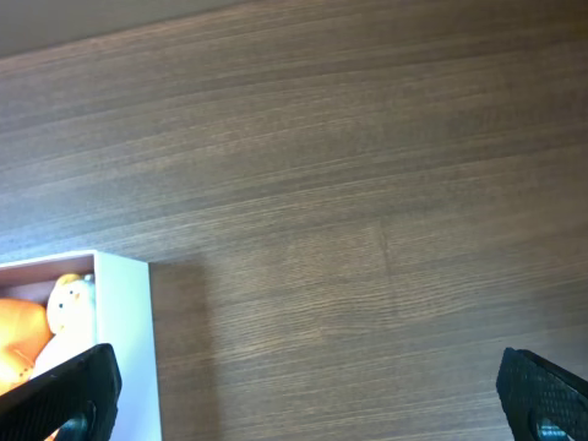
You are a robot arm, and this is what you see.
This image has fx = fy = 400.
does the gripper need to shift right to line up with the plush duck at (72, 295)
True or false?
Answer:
false
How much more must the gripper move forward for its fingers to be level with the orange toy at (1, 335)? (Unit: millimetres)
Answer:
184mm
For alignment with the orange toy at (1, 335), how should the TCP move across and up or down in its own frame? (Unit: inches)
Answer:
left: 10.4in, then down: 6.0in
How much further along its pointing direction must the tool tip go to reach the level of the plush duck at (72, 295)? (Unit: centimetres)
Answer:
21.8cm
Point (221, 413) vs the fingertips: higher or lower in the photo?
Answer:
lower
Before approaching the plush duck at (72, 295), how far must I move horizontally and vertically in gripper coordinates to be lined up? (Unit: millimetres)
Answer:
left: 221mm, then down: 137mm
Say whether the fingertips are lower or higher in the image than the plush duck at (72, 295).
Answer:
lower
